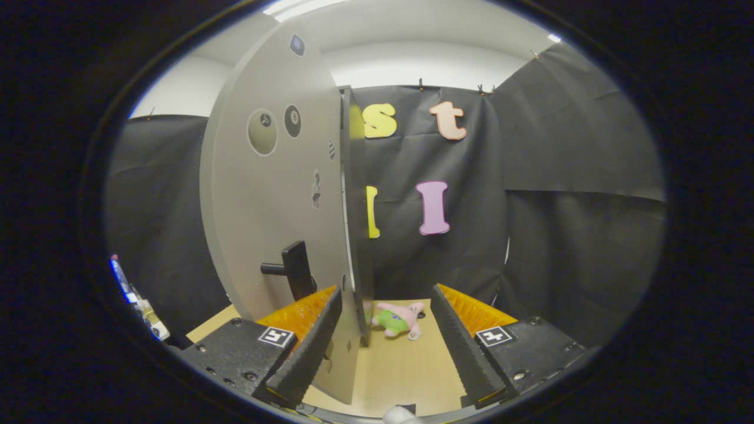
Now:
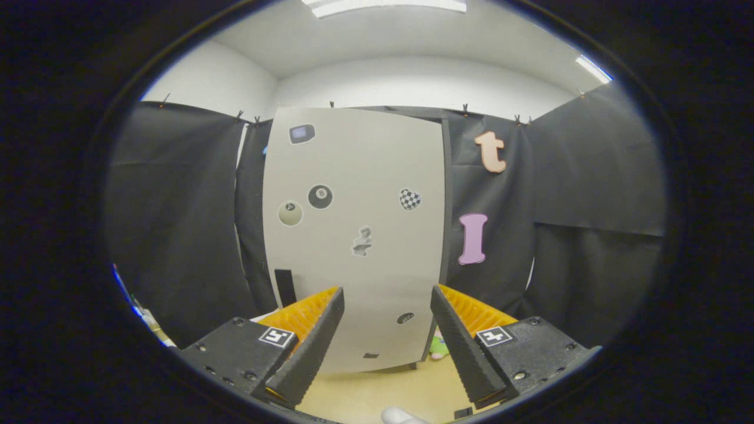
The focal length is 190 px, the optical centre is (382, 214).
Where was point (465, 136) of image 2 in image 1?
[421, 107]
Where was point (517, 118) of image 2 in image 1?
[480, 87]
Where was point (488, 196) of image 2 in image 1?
[447, 163]
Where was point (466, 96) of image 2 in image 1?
[424, 72]
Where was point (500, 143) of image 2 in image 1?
[459, 112]
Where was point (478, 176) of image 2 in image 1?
[435, 144]
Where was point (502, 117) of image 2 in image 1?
[462, 88]
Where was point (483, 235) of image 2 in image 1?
[445, 203]
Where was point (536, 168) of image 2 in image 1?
[503, 133]
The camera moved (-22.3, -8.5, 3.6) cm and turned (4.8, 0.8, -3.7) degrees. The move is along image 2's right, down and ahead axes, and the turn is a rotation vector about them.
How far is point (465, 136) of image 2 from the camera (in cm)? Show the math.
In image 1: (421, 107)
Lens distortion: too large to triangulate
Depth ≈ 88.5 cm
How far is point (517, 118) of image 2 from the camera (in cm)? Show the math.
In image 1: (480, 87)
Lens distortion: too large to triangulate
Depth ≈ 83.1 cm
